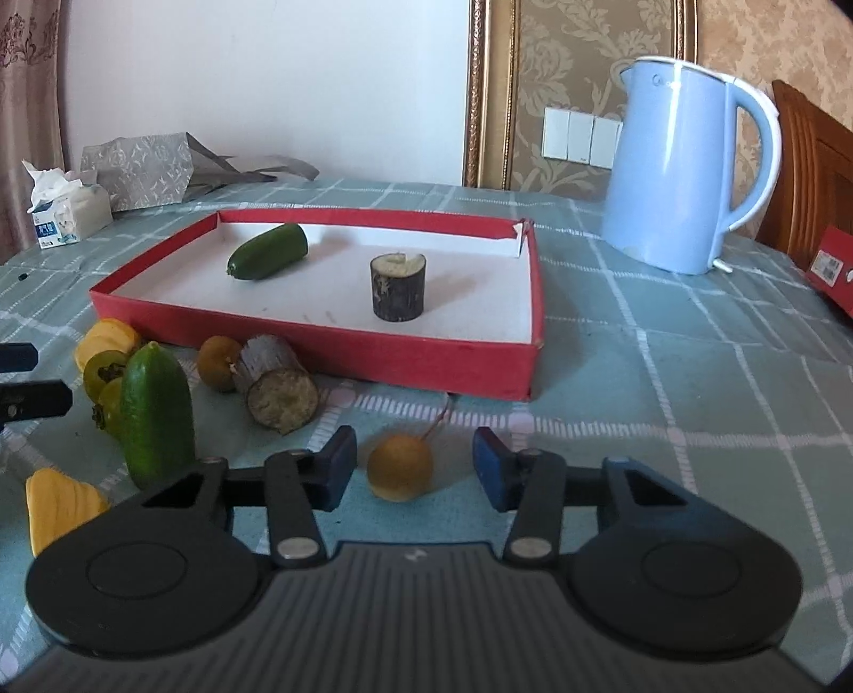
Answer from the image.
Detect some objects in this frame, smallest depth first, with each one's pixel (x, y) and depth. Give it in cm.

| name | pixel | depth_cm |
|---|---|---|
| green cucumber | [158, 441] | 12.7 |
| yellow fruit | [400, 469] | 14.0 |
| yellow fruit | [217, 355] | 19.0 |
| yellow fruit | [107, 333] | 20.0 |
| red and white box | [479, 332] | 24.6 |
| green cucumber | [267, 254] | 29.5 |
| light blue electric kettle | [667, 202] | 33.8 |
| gray patterned bag | [144, 171] | 51.0 |

